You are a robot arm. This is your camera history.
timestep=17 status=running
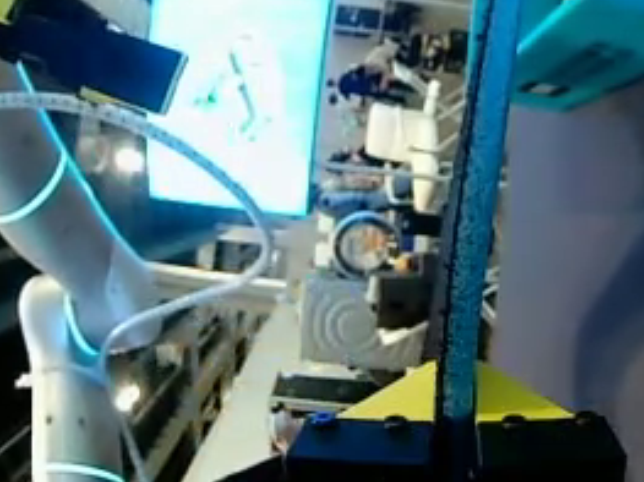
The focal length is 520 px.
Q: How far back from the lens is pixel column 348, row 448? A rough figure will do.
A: About 80 mm
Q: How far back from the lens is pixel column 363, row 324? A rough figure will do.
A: About 3164 mm
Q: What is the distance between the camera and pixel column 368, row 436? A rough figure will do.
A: About 83 mm
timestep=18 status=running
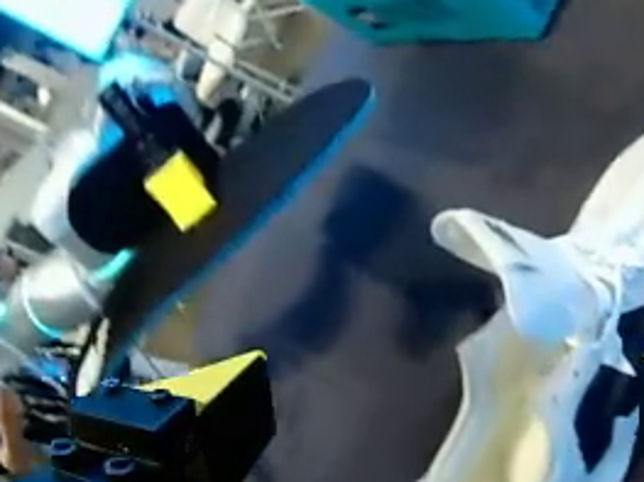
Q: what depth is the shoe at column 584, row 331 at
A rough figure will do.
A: About 222 mm
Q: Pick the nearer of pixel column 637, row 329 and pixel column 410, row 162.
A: Pixel column 637, row 329
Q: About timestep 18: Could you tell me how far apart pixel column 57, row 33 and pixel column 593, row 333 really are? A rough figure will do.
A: About 1877 mm
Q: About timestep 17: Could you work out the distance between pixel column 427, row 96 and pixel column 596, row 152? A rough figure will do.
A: About 3571 mm
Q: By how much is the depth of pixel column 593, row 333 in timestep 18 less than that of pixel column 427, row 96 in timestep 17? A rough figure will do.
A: 3690 mm
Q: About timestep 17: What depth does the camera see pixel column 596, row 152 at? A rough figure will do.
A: About 537 mm
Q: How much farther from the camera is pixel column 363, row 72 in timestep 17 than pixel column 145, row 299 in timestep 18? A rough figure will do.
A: 4832 mm
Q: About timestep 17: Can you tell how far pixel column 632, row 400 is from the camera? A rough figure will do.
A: About 423 mm
